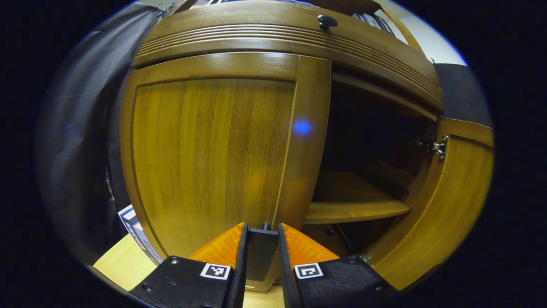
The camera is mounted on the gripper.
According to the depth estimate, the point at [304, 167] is 151 mm from the camera.
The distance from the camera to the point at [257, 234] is 128 mm.
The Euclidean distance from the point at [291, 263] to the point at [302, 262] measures 7 mm.
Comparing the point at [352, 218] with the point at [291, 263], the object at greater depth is the point at [352, 218].
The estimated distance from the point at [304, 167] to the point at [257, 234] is 87 mm.
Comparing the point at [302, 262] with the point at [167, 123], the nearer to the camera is the point at [302, 262].
